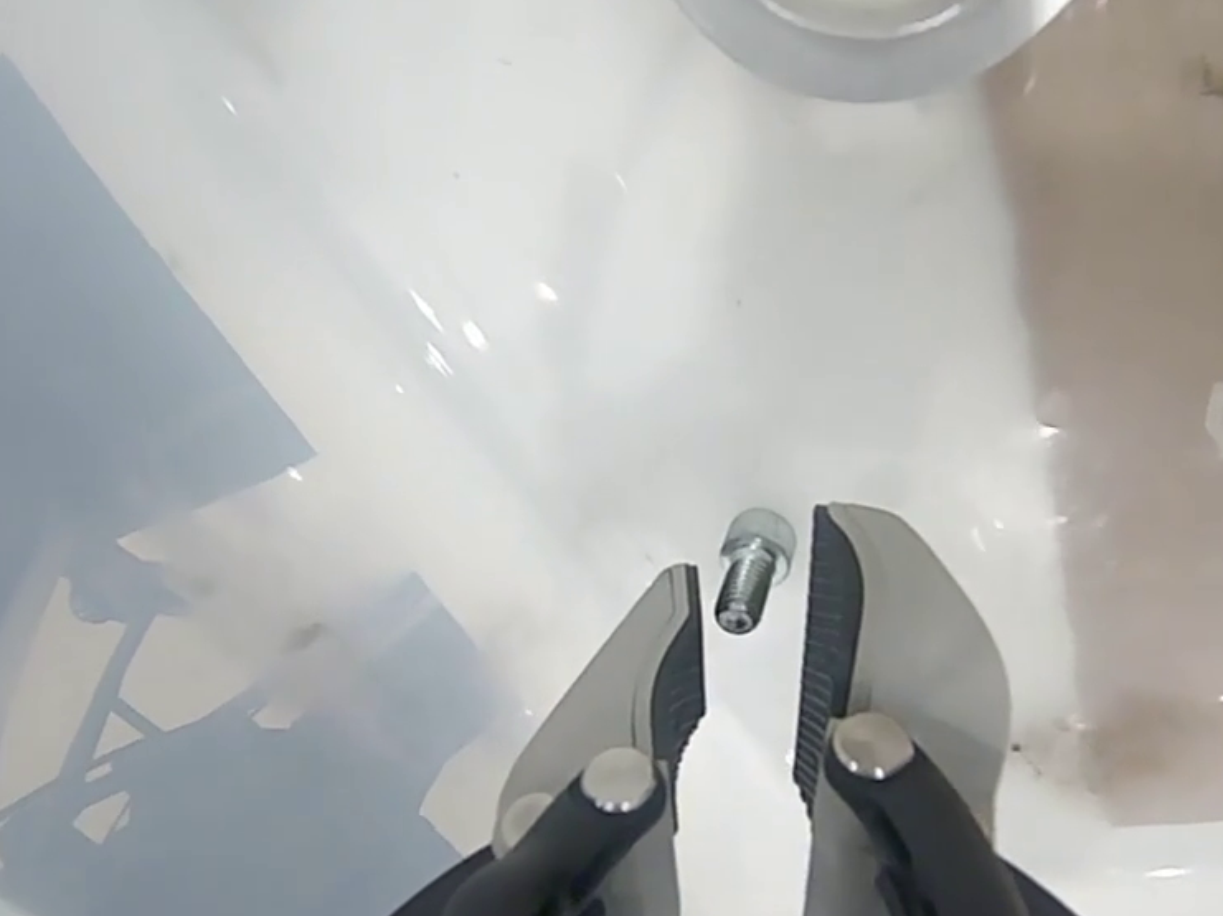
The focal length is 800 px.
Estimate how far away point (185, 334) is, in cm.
13.1
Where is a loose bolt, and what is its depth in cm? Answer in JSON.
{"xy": [741, 593], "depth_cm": 13.3}
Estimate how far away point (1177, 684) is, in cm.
15.0
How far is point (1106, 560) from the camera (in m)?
0.134
